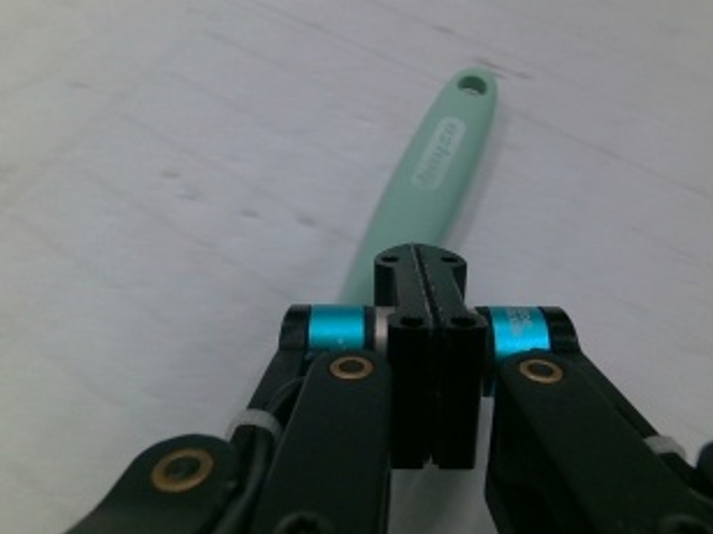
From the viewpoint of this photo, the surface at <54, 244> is 12.5 centimeters away.
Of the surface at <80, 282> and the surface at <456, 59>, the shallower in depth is the surface at <80, 282>.
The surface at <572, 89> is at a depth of 14.4 centimeters.
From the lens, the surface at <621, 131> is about 13.7 centimeters away.
